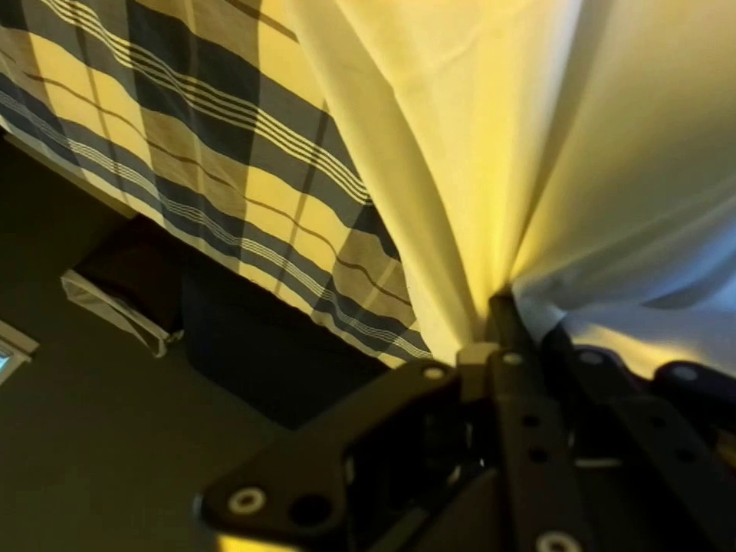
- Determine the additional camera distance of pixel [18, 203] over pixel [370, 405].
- 7.6 ft
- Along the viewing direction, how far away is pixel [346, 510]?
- 0.3 ft
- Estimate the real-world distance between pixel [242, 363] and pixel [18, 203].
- 4.0 ft
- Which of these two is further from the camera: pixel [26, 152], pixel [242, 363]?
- Pixel [26, 152]
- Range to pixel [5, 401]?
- 7.4 ft
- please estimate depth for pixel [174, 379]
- 7.8 ft
